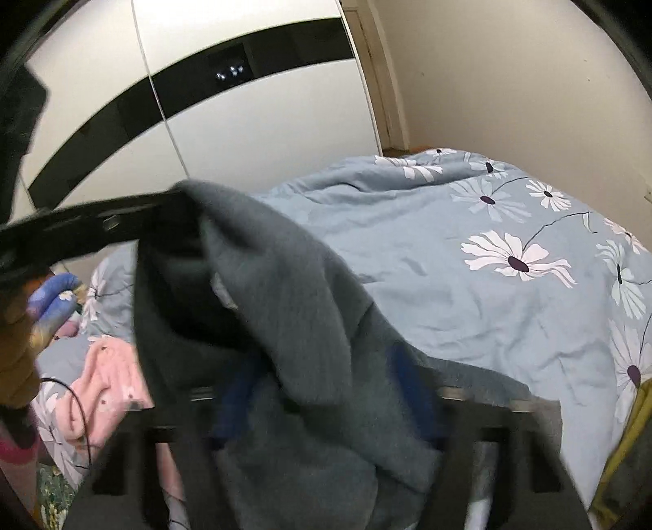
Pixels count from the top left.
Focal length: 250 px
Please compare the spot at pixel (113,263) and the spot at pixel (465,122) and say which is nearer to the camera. the spot at pixel (113,263)
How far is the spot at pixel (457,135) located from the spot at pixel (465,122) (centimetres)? 20.4cm
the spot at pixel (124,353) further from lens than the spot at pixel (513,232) no
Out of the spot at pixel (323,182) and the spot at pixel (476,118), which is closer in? the spot at pixel (323,182)
